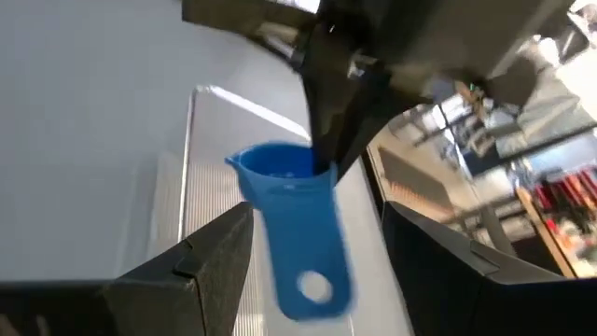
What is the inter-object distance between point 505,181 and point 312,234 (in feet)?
15.390

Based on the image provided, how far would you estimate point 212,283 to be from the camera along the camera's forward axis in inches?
2.57

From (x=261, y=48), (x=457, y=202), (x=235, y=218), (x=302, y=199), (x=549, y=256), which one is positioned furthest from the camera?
(x=457, y=202)

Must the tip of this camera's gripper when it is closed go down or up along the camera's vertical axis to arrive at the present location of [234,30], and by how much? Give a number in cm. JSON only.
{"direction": "up", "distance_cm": 7.3}

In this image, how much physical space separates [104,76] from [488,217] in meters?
3.320

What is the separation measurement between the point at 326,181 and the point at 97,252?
0.692 ft

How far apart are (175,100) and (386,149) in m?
3.072

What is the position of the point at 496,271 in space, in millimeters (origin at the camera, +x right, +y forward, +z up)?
(41, 62, -21)

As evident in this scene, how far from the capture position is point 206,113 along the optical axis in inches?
11.85

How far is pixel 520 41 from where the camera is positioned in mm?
86

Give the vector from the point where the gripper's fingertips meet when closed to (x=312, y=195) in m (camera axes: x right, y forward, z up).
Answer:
(-0.003, 0.043, 0.005)

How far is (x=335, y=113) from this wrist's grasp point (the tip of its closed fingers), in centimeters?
6.1

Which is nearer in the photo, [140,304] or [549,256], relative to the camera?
[140,304]

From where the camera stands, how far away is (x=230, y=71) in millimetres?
500

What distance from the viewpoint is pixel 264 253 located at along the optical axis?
36.5 cm

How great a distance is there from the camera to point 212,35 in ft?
1.685

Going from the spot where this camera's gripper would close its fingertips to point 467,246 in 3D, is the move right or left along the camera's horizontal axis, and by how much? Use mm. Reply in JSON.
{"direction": "right", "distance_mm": 30}

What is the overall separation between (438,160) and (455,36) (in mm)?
4597

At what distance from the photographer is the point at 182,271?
6.1cm

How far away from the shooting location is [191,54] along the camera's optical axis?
1.483 ft

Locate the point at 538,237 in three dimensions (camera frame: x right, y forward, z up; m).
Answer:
(2.136, 2.677, -0.607)

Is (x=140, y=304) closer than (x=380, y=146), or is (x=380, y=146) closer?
(x=140, y=304)

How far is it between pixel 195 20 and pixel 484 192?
468.4cm

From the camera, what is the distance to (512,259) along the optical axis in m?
0.067

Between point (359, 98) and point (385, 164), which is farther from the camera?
point (385, 164)

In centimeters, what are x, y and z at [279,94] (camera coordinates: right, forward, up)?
(-3.3, 56.7, 13.7)

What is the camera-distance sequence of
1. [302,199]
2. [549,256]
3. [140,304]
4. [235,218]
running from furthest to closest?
[549,256] > [302,199] > [235,218] > [140,304]
